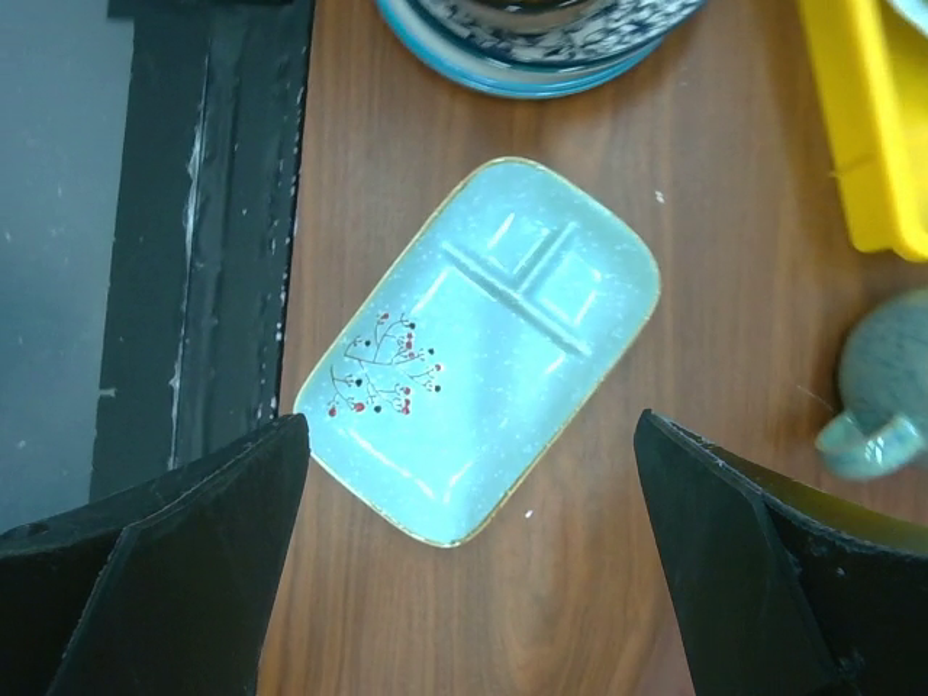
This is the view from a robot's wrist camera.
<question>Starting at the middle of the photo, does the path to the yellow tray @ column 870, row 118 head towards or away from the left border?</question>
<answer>Away from</answer>
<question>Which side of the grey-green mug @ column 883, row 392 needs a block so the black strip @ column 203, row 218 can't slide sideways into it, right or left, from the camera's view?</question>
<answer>Left</answer>
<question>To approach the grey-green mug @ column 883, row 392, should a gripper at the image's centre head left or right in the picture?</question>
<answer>Right</answer>
